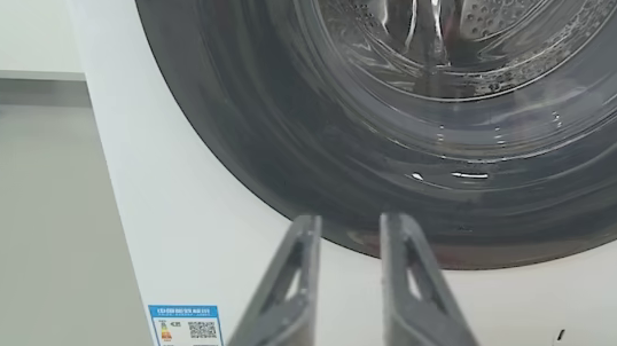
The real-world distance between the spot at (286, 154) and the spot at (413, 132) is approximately 11 centimetres.
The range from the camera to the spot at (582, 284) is 54 centimetres.
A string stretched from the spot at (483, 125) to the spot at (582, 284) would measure 22 centimetres.
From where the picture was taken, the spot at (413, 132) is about 46 centimetres away.
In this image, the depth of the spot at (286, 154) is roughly 44 centimetres.
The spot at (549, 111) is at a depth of 46 centimetres.
